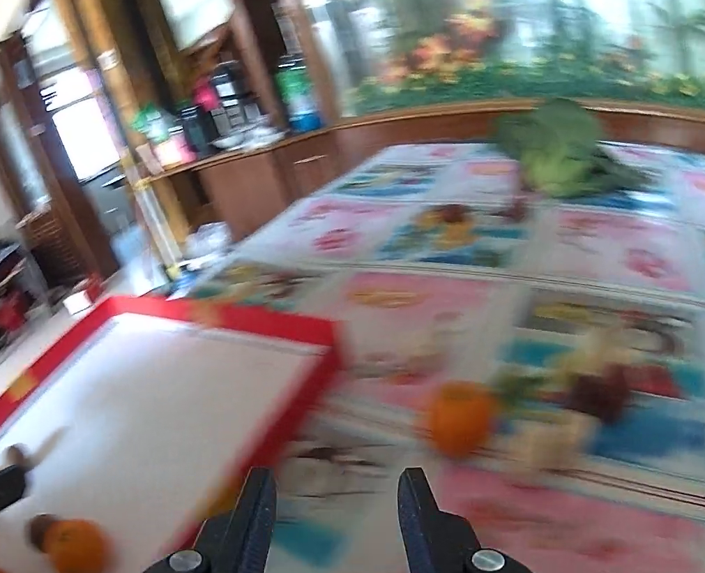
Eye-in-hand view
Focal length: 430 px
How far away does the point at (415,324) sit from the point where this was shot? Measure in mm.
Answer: 269 mm
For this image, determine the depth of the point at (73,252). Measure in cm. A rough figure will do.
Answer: 319 cm
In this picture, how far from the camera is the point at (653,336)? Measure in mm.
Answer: 202 mm
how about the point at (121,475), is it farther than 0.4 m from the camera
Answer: No
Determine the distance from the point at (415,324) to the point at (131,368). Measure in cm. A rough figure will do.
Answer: 21 cm
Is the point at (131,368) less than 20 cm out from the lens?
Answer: No
